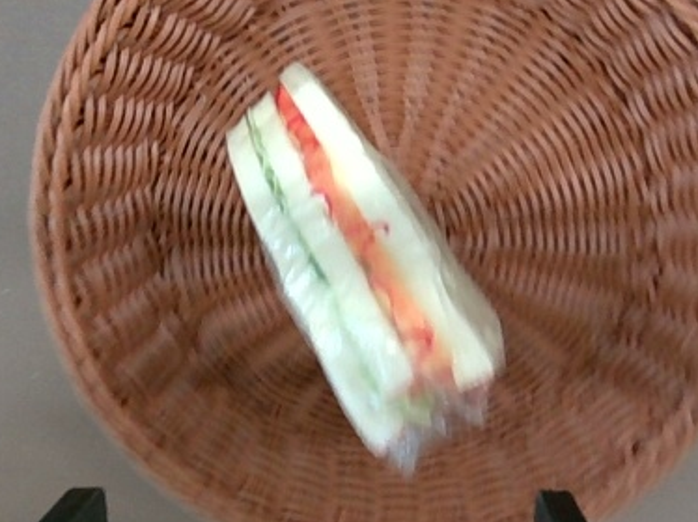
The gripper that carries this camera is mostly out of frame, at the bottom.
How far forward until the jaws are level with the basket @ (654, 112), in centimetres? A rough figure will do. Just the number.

15

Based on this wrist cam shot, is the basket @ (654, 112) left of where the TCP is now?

Nope.

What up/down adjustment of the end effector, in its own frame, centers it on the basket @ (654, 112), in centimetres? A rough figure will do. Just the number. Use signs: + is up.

9

